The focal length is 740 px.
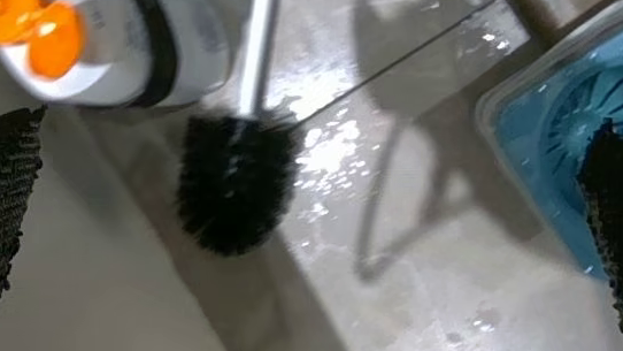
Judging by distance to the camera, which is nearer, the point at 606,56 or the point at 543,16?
the point at 606,56

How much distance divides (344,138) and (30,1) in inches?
11.52

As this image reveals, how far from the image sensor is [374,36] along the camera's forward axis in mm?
526

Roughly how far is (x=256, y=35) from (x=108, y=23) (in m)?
0.215

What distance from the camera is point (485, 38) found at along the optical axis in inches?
20.43

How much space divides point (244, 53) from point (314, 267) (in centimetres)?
16.5

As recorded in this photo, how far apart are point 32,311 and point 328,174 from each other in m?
0.243

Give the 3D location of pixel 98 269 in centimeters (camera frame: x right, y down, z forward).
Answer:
(-13.3, 5.9, 45.4)

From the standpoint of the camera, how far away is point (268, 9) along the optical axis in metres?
0.527

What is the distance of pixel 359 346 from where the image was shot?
558mm

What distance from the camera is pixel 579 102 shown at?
0.367 m

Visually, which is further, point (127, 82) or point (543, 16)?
point (543, 16)

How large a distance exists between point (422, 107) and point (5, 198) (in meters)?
0.448

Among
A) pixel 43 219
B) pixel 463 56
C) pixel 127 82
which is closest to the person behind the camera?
pixel 127 82

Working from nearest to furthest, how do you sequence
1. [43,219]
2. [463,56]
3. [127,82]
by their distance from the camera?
[127,82] < [43,219] < [463,56]

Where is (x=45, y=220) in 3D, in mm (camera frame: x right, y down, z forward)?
(-158, 27, 429)

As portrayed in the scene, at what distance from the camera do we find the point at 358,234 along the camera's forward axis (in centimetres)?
54.7

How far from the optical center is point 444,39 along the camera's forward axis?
0.522m

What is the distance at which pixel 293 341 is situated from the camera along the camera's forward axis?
56.2cm

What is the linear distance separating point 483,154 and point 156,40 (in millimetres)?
258

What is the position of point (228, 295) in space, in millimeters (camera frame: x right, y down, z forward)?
(-64, 91, 561)

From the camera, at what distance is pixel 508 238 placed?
540 mm
